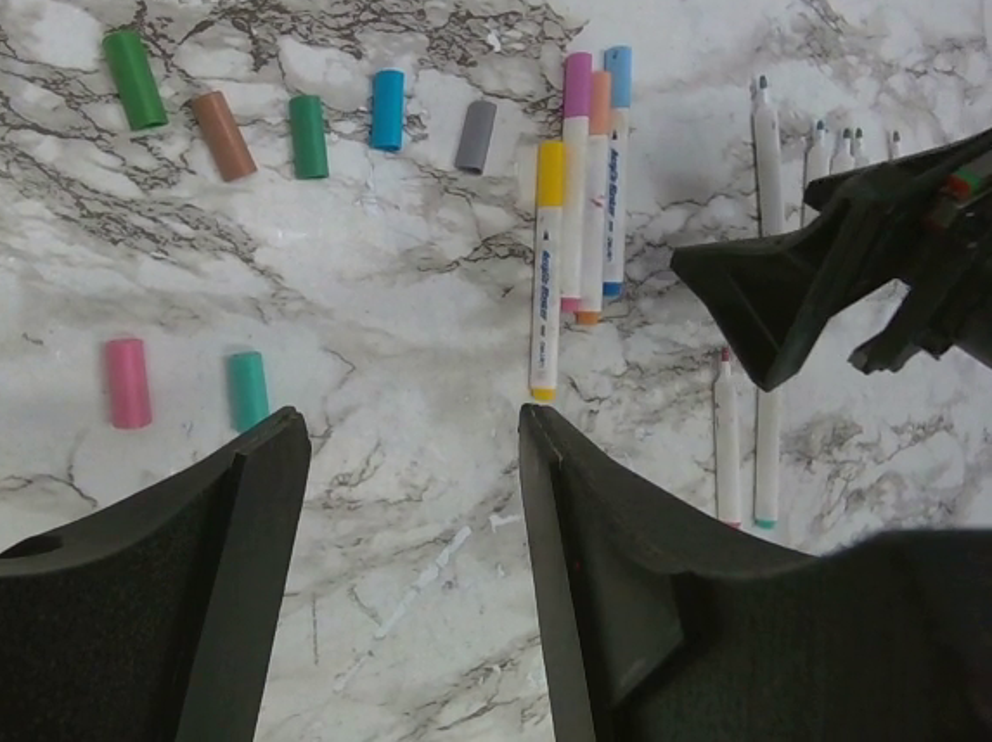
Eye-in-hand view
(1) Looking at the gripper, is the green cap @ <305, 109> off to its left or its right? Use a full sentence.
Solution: Horizontally, the green cap @ <305, 109> is offset from the gripper to the left.
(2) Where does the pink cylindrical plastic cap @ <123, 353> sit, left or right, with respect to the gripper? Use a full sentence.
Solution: Horizontally, the pink cylindrical plastic cap @ <123, 353> is offset from the gripper to the left.
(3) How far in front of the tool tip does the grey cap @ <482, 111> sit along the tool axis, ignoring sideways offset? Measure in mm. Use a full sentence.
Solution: The approach depth from the fingertips to the grey cap @ <482, 111> is about 183mm.
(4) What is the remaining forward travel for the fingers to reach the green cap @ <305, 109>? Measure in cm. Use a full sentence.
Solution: Projected onto the approach axis, the distance from the fingertips to the green cap @ <305, 109> comes to 15cm.
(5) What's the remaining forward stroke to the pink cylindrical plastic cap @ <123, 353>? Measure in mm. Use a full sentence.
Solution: Along where the gripper points, the separation between its tips and the pink cylindrical plastic cap @ <123, 353> is 63mm.
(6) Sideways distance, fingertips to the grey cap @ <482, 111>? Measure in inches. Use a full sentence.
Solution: The arm's lateral step to align the jaws with the grey cap @ <482, 111> is 1in right.
